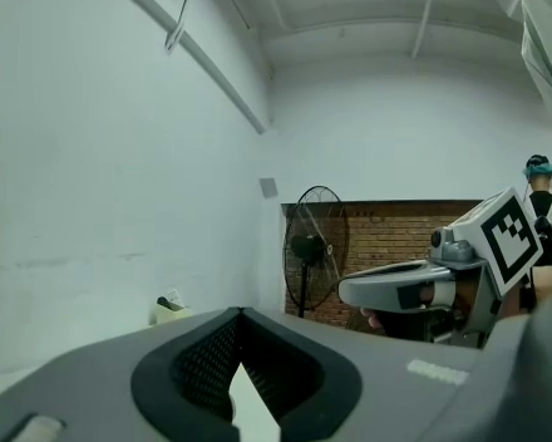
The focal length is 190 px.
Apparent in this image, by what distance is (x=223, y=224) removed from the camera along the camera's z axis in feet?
3.626

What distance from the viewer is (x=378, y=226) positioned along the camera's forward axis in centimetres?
176.4

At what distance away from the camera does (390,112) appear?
1.578 metres

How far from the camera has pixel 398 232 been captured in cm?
171.3

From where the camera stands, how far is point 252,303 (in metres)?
1.556

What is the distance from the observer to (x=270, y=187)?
1.752 m

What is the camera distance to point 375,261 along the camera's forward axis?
68.91 inches

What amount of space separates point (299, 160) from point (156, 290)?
159.6 centimetres

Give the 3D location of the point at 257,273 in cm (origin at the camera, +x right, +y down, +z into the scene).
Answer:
(-15.5, 47.0, 167.1)

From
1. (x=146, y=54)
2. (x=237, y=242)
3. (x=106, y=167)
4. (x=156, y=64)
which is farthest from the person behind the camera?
(x=237, y=242)

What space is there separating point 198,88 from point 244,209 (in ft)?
2.789

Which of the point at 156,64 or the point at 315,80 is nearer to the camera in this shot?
the point at 156,64

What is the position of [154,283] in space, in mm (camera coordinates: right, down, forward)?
(-446, 240, 600)

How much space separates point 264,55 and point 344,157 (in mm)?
1397

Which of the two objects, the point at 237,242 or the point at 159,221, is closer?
the point at 159,221

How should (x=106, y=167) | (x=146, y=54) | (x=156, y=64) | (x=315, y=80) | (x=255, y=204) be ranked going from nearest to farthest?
(x=106, y=167), (x=146, y=54), (x=156, y=64), (x=255, y=204), (x=315, y=80)

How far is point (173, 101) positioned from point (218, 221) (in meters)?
0.671

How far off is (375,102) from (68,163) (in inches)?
87.87

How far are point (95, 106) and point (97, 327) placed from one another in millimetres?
682

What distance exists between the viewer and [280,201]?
1804 millimetres

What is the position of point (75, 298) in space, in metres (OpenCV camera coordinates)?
(-0.526, 0.217, 0.316)

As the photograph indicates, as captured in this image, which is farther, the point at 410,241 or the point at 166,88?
the point at 410,241

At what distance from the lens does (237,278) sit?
1.276 meters
